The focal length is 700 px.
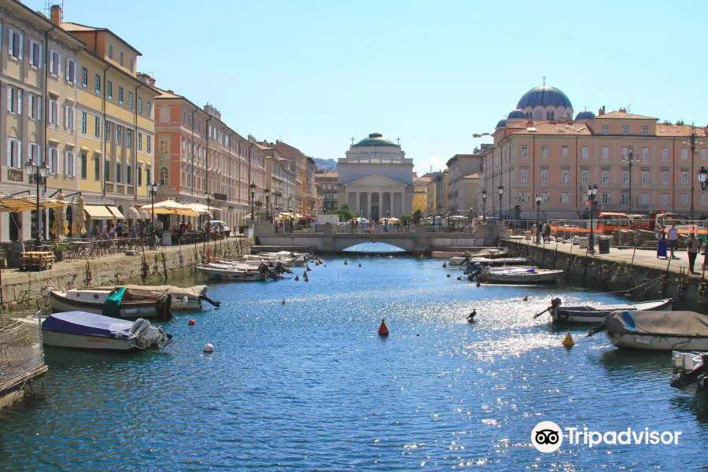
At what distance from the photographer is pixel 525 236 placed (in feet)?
237

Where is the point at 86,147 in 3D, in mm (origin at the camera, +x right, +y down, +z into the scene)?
(-18465, -6119, 48344)

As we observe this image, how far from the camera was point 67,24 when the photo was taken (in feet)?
173

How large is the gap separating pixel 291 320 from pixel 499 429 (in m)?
17.2

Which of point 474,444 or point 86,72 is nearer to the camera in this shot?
point 474,444

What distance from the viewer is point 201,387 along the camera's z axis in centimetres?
2047

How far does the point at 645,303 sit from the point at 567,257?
2236cm

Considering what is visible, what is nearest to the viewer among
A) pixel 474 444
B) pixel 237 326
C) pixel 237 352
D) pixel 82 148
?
pixel 474 444

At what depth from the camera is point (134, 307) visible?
3034cm

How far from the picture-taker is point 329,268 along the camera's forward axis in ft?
210

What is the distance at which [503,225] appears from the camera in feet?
254

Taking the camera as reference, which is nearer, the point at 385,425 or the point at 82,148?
the point at 385,425

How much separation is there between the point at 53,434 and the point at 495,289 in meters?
34.8

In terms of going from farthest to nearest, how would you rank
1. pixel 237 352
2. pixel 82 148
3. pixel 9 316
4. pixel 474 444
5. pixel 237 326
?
pixel 82 148 → pixel 237 326 → pixel 237 352 → pixel 9 316 → pixel 474 444

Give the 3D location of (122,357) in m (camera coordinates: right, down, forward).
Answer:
(-7.86, 4.12, 23.72)

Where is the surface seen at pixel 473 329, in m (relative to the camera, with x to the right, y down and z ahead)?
(5.24, 4.07, 30.52)

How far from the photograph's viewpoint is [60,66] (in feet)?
143

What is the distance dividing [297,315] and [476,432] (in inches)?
741

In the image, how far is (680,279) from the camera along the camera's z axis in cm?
3228

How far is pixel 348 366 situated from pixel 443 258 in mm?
51848

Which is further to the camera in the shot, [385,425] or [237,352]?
[237,352]

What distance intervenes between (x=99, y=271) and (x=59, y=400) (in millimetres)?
18647

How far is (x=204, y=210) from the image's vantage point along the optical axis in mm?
60656
